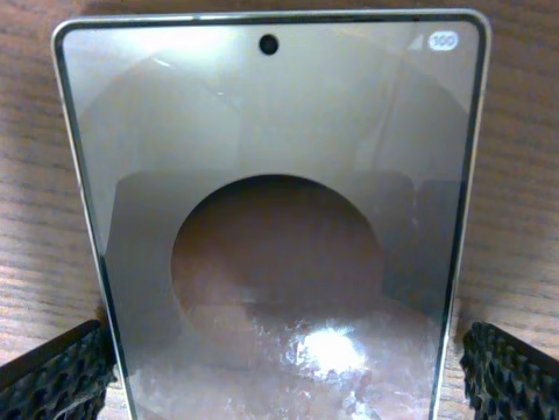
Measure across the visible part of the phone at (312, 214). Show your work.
Physical size ≈ 8.5 cm
Endpoints: (86, 214), (465, 214)
Size in the image = 465 − 86 = 379 px
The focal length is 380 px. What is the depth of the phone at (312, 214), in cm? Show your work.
Depth = focal length × physical size / size in the image = 380 × 8.5 / 379 = 8.5 cm
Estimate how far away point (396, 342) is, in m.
0.10
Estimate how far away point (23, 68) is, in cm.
7.6
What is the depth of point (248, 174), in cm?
8.1
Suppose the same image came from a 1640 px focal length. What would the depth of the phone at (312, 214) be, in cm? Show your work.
Depth = focal length × physical size / size in the image = 1640 × 8.5 / 379 = 36.8 cm
